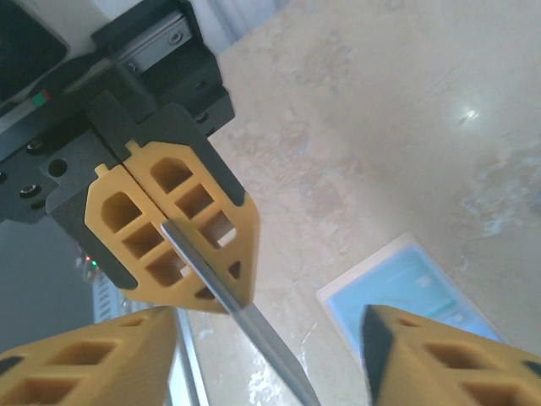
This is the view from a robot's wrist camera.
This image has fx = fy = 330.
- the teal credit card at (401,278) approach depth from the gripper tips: 16 cm
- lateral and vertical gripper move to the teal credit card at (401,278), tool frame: right by 11 cm / down by 12 cm
